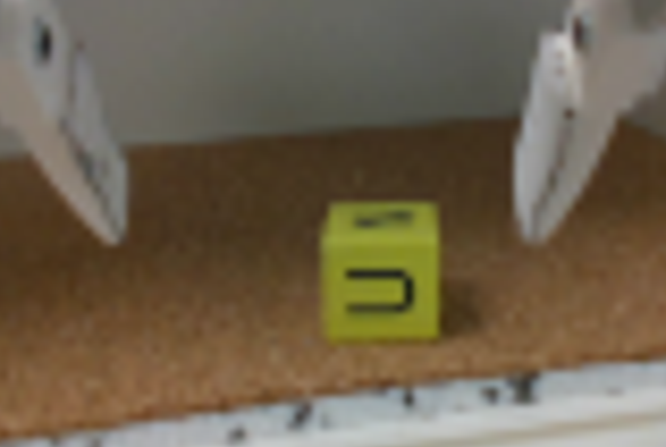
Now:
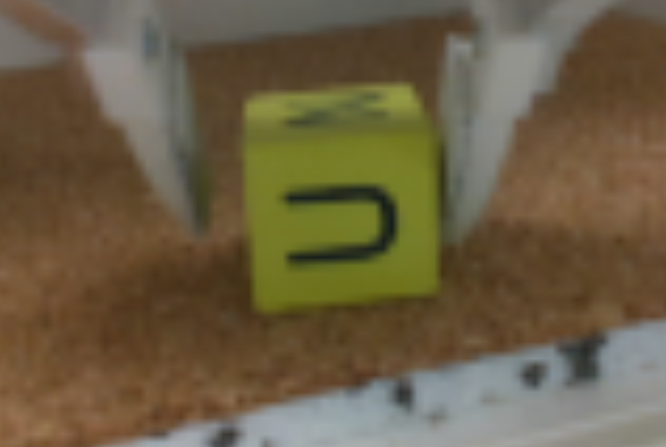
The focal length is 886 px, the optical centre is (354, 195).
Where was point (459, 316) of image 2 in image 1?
[449, 354]
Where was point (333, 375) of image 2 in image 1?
[367, 381]
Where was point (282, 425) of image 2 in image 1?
[335, 408]
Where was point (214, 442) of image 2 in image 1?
[297, 413]
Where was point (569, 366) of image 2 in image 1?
[514, 392]
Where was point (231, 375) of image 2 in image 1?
[308, 376]
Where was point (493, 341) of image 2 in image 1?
[465, 370]
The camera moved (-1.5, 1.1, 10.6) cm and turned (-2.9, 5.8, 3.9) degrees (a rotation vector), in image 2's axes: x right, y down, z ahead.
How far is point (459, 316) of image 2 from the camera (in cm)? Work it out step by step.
Match in image 1: (449, 354)
Lens distortion: small
Corrected for the turn = (449, 354) rotated by (2.9, -5.8, -3.9) degrees = (368, 304)
Shift in x = 368 − 459 = -91 px
Pixels from centre = 368 − 354 = 14 px
Depth = (focal length × move right − pixels from centre × move ahead) / shift = (886 × (-1.5) − 14 × 10.6) / (-91) = (-1329 − 148.4) / (-91) = -1477.4 / (-91) = 16.2 cm
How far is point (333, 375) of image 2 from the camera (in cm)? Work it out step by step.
Match in image 1: (367, 381)
Lens distortion: small
Corrected for the turn = (367, 381) rotated by (2.9, -5.8, -3.9) degrees = (289, 337)
Shift in x = 289 − 333 = -44 px
Pixels from centre = 289 − 354 = -65 px
Depth = (focal length × move right − pixels from centre × move ahead) / shift = (886 × (-1.5) − (-65) × 10.6) / (-44) = (-1329 − (-689)) / (-44) = -640 / (-44) = 14.5 cm
